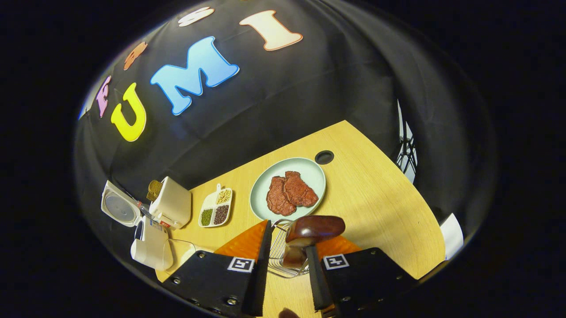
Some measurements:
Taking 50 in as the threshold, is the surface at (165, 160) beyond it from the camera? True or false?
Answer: false
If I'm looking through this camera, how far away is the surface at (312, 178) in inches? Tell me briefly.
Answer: The camera is 13.1 in from the surface at (312, 178).
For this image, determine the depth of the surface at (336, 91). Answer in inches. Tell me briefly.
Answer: Roughly 17.0 in.
